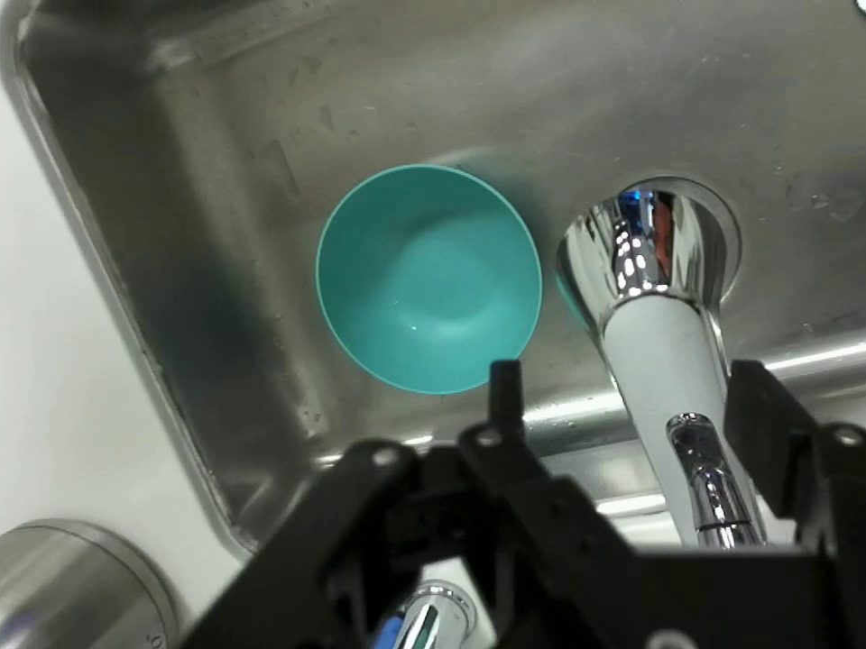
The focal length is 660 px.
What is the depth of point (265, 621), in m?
0.081
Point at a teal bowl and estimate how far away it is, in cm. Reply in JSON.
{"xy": [427, 255], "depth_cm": 53.5}
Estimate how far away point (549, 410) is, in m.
0.556
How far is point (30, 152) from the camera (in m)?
0.428
